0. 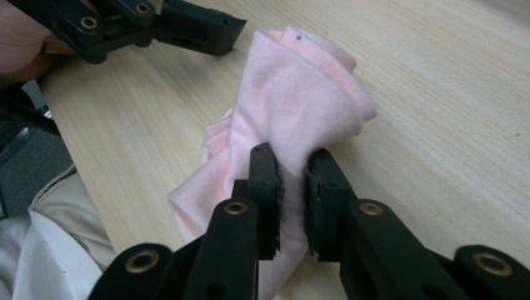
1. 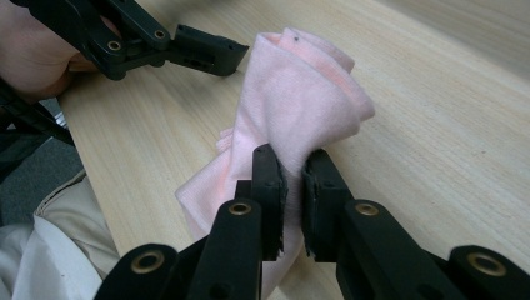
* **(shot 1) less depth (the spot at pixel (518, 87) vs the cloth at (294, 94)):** cloth at (294, 94)
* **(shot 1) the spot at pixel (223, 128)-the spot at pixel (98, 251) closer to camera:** spot at pixel (223, 128)
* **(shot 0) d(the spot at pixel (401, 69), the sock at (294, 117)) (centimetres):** 6.7
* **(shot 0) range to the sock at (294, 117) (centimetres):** 8.7
